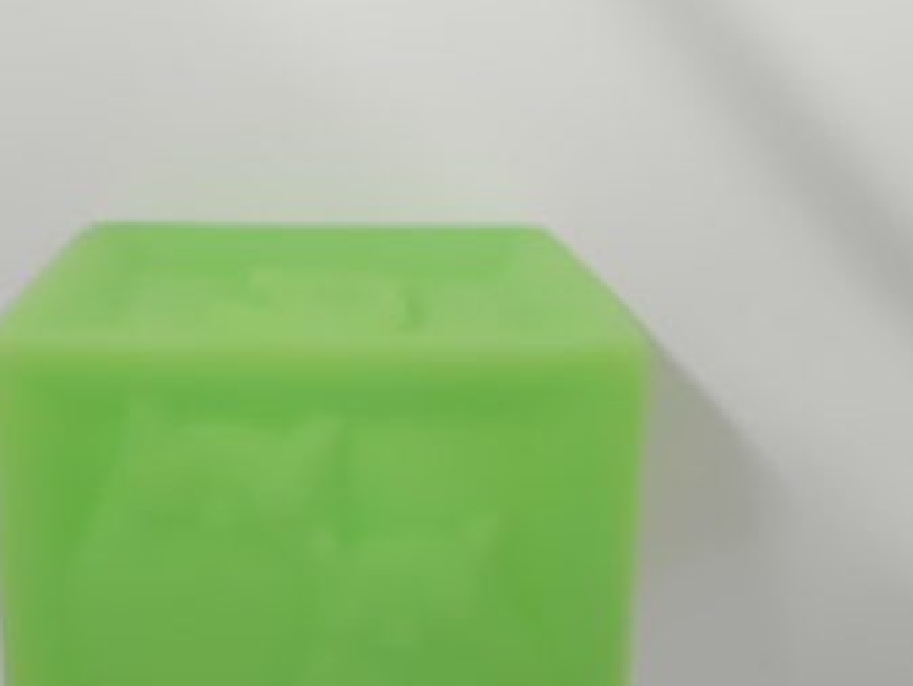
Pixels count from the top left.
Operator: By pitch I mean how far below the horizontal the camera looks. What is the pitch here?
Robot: 76 deg
